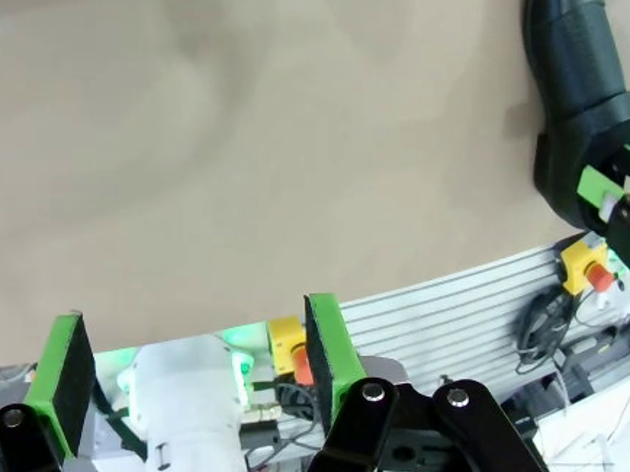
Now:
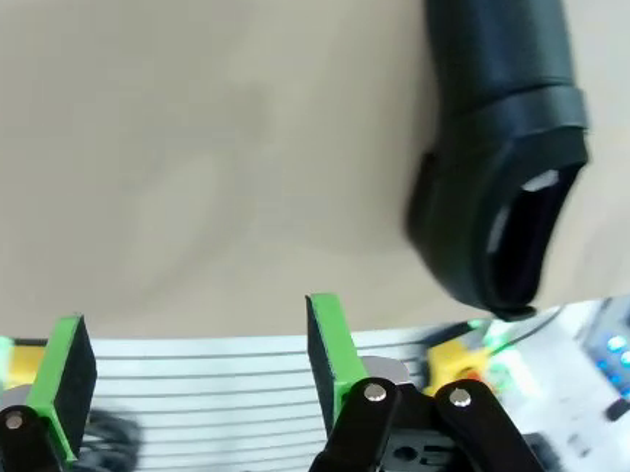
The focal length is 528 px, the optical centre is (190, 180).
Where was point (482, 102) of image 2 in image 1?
[569, 115]
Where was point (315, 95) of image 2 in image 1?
[470, 122]
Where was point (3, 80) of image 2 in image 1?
[290, 163]
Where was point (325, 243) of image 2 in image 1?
[486, 206]
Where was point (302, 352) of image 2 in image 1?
[468, 274]
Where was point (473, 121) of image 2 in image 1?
[566, 125]
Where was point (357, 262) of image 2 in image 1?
[506, 212]
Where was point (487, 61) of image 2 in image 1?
[569, 90]
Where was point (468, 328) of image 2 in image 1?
[586, 231]
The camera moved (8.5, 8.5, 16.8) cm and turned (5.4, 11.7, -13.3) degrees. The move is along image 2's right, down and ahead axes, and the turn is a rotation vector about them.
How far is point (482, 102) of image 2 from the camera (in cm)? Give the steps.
In image 1: (569, 115)
Lens distortion: too large to triangulate
Depth: about 23.6 cm
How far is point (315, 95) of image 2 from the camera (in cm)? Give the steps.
In image 1: (470, 122)
Lens distortion: too large to triangulate
Depth: about 28.3 cm
